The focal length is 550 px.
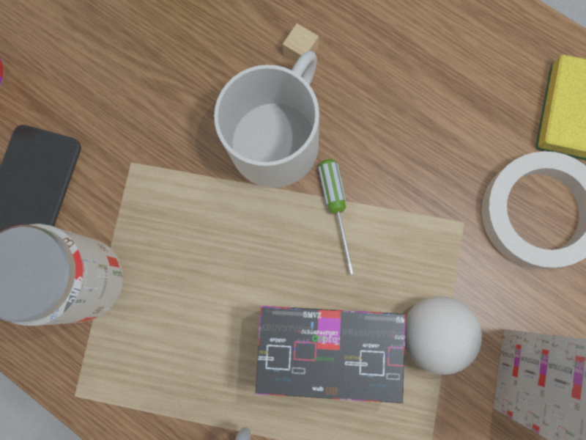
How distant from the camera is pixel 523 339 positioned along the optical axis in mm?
459

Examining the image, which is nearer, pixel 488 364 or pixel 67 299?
pixel 67 299

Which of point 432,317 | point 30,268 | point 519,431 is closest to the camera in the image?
point 30,268

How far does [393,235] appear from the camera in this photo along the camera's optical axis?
52.9 centimetres

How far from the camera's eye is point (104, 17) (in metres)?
0.578

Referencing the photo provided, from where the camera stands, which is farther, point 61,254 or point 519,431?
point 519,431

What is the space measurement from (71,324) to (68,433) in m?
0.886

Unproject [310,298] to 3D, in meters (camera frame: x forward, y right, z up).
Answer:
(0.523, 0.016, -0.075)

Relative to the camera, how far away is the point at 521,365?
45.2 cm

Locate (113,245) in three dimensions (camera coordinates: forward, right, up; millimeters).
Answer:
(539, -175, -25)

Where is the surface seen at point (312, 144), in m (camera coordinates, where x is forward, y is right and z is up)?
(0.474, 0.017, 0.065)

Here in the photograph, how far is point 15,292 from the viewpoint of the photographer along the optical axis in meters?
0.418

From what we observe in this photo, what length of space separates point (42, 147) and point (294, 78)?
0.267 metres

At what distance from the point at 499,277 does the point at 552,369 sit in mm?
136

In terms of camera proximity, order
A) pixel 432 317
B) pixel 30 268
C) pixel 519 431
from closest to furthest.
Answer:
1. pixel 30 268
2. pixel 432 317
3. pixel 519 431

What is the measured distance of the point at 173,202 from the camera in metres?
0.544

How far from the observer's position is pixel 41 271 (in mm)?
419

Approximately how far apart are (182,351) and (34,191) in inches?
8.46

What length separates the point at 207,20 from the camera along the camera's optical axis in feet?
1.877

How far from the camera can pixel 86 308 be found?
1.535ft

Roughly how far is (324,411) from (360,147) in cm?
25.3

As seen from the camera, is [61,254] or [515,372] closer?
[61,254]

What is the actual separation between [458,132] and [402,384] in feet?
0.831
